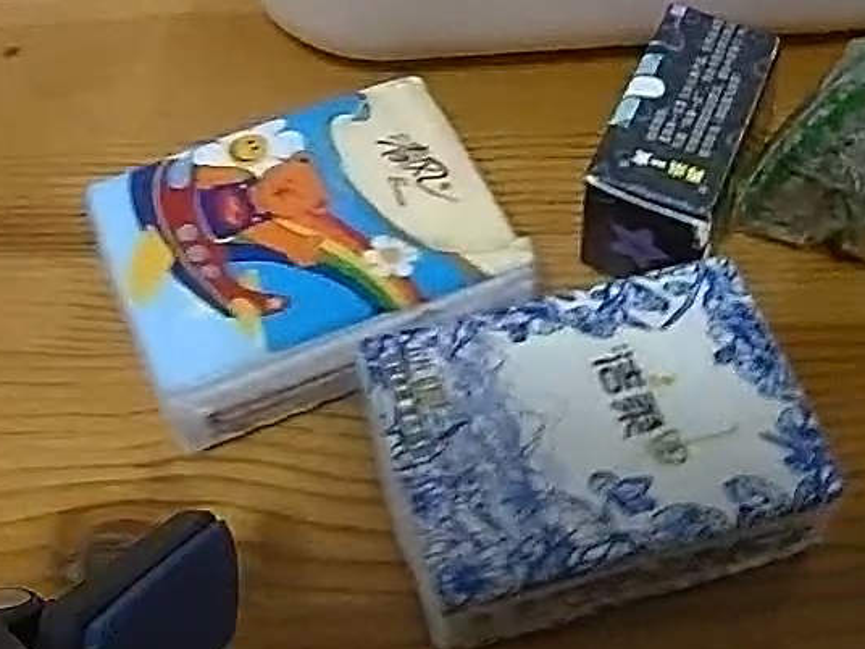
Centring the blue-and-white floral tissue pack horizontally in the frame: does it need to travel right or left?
left
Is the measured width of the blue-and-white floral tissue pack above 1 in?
yes
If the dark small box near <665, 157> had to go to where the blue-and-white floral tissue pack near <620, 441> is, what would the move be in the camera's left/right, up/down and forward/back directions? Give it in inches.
left 0.4, down 1.7, back 1.3
